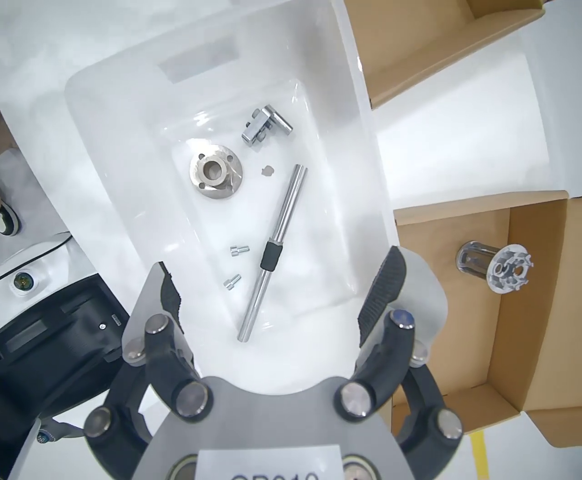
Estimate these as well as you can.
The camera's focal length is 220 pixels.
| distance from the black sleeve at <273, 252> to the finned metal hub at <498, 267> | 264 mm |
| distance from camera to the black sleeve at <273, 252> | 260 mm |
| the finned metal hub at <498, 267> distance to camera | 236 mm |
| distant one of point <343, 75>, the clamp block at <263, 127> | the clamp block at <263, 127> |
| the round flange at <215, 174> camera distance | 236 mm |
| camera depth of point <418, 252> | 277 mm |
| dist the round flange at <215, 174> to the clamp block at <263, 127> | 73 mm |
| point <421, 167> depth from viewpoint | 260 mm |
